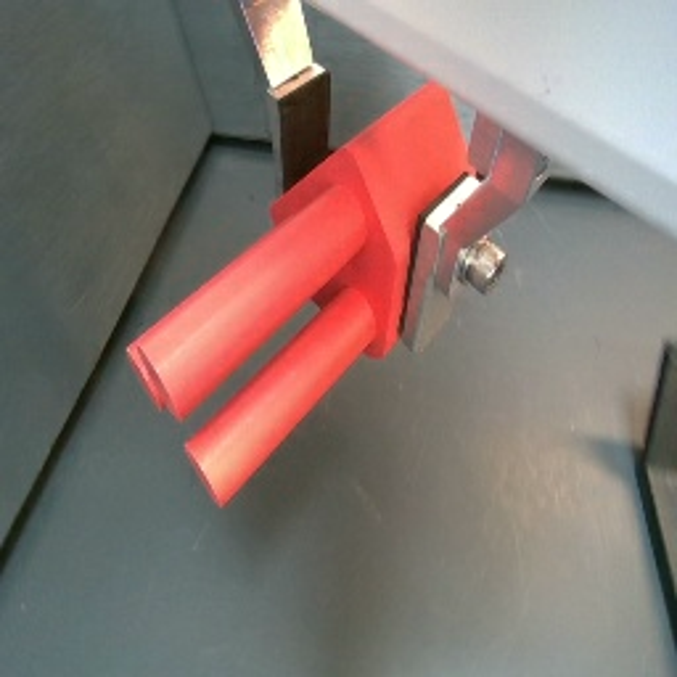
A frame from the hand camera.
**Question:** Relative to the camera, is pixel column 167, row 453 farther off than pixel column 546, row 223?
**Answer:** nope

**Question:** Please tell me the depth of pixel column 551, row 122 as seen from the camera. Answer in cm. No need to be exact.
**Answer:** 6 cm

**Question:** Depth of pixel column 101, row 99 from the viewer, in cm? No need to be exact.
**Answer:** 23 cm

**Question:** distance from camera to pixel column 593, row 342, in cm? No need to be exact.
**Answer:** 21 cm

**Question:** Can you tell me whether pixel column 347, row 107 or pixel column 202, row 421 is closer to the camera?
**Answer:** pixel column 202, row 421

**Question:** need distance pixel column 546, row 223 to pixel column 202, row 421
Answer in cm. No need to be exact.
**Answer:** 22 cm

